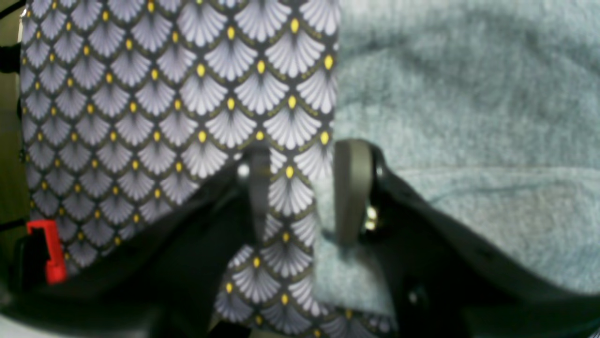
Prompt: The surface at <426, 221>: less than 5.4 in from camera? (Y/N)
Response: Y

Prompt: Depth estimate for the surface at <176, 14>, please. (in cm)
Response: about 15.5 cm

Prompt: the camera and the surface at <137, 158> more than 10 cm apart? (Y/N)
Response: Y

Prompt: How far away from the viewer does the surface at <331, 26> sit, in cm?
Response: about 13.1 cm

